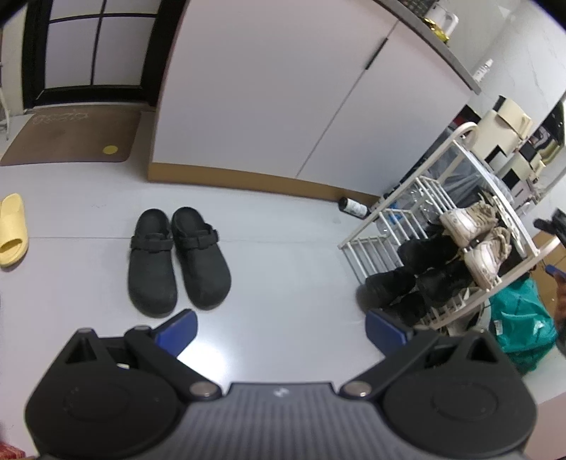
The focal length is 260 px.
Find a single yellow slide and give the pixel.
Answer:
(12, 230)

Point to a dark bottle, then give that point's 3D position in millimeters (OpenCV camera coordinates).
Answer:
(352, 207), at (291, -171, 1046)

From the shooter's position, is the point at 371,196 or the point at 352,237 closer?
the point at 352,237

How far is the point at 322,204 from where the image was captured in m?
1.028

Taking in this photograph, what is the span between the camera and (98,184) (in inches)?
25.51

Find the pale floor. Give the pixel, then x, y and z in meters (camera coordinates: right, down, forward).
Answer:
(283, 255), at (0.004, 0.020, 0.802)

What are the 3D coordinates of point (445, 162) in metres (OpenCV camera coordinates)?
(0.706, -0.371, 0.925)

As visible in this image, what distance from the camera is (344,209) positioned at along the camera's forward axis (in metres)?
1.049

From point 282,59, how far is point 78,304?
2.466ft

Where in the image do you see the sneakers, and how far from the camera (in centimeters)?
[462,224], 50.4 centimeters

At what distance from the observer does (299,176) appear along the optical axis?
88.7cm

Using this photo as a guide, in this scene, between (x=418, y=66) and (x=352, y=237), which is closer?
(x=418, y=66)

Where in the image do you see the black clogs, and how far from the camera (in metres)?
[204, 268], 0.586 metres

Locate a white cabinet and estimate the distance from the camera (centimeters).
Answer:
[269, 92], 58.2 centimeters

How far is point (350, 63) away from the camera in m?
0.539

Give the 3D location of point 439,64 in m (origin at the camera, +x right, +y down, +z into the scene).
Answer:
(0.484, -0.565, 0.543)

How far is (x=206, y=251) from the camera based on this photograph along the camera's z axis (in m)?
0.606

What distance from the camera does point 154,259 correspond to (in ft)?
1.755

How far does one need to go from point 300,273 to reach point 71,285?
0.642 metres

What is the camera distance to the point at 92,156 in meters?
0.687

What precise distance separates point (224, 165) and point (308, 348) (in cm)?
58.7

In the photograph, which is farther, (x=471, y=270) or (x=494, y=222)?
(x=494, y=222)

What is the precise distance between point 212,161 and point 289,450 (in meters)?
0.788
